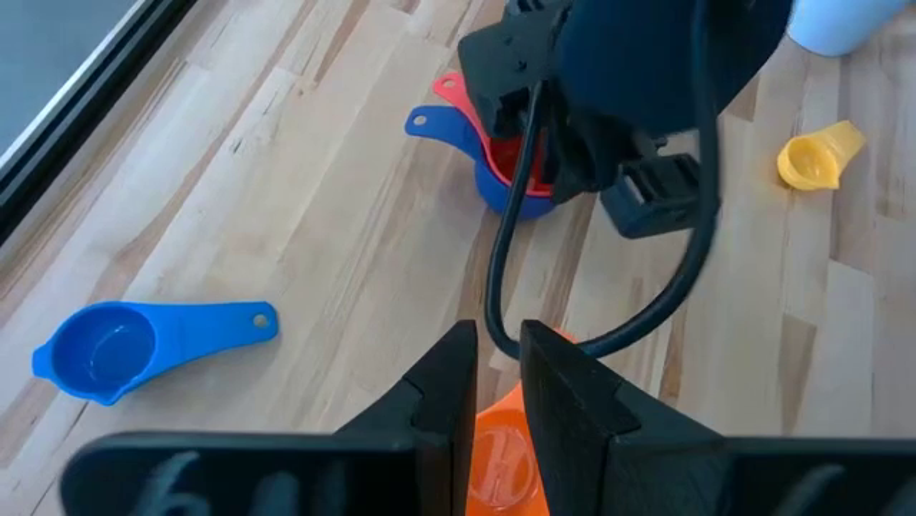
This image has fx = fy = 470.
How much does the wrist need to advance for the fingertips to be even with the small blue cup at (119, 343)?
17.8 centimeters
how far should the hand go to the side and up or down to be in front of the small blue cup at (119, 343)
Left: 24.4 centimeters, down: 10.4 centimeters
